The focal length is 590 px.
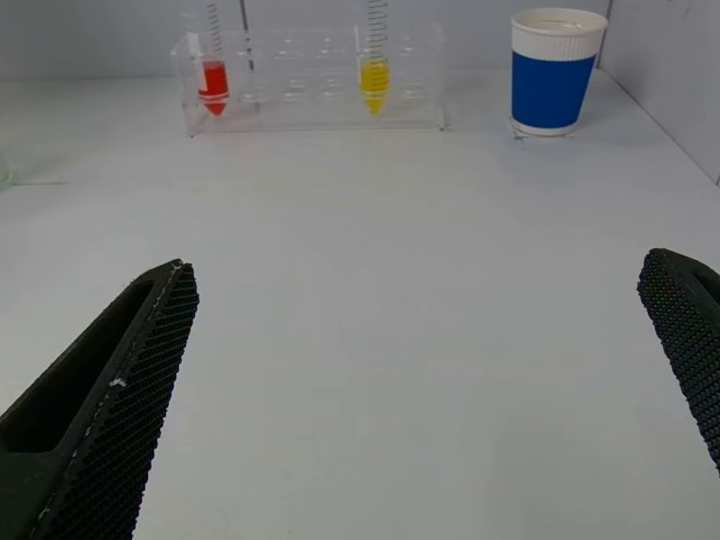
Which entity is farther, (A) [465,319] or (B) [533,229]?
(B) [533,229]

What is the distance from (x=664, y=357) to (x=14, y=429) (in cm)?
28.9

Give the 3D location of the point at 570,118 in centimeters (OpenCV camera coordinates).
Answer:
(18.1, -12.9, 50.6)

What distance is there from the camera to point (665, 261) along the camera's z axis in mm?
116

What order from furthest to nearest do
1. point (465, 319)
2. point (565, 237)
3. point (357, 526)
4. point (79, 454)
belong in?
point (565, 237) > point (465, 319) > point (357, 526) > point (79, 454)

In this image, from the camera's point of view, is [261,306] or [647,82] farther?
[647,82]

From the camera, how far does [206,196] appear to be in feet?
1.462

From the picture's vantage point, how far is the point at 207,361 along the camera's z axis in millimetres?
300

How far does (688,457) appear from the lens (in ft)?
0.787

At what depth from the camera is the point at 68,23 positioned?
666 millimetres

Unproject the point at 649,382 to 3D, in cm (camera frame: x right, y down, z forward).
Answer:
(13.9, 5.4, 27.5)

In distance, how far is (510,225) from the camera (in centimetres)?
39.5

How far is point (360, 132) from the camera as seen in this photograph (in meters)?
0.530

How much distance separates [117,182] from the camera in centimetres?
46.8

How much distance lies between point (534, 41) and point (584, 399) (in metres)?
0.312

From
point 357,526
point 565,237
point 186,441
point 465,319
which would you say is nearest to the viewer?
point 357,526

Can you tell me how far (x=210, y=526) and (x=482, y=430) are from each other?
120mm

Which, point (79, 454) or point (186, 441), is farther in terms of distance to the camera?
point (186, 441)

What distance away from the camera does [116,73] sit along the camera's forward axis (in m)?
0.701

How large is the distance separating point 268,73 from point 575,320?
493 mm

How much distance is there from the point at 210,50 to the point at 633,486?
471 millimetres

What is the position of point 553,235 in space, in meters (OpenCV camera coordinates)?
(0.126, -0.022, 0.383)

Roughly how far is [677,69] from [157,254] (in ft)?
1.445
